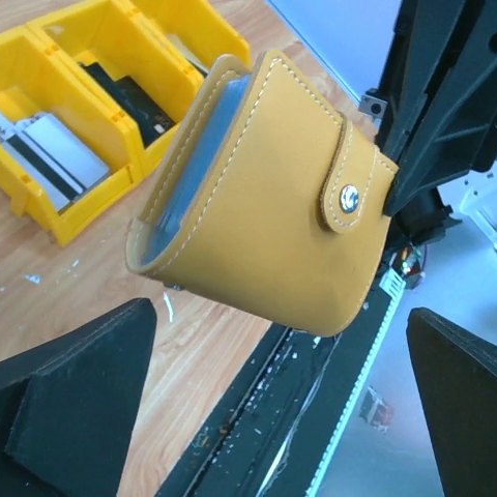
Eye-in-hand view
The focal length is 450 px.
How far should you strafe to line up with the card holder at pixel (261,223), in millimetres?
left by 4 mm
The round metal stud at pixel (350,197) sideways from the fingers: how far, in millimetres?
right by 25 mm
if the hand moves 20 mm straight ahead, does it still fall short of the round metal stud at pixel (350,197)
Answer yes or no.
yes
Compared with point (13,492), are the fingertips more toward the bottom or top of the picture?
top
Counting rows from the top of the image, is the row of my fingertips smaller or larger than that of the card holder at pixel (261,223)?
larger
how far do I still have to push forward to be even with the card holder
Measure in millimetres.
13 mm
